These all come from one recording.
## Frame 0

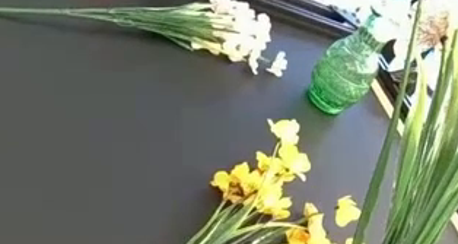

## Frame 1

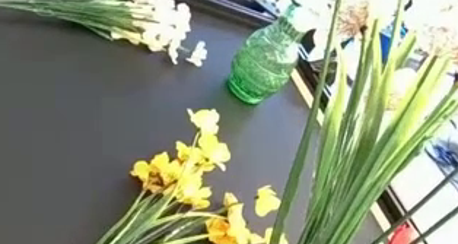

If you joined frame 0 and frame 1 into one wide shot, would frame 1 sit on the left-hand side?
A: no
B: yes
A: no
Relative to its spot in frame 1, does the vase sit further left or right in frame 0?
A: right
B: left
A: right
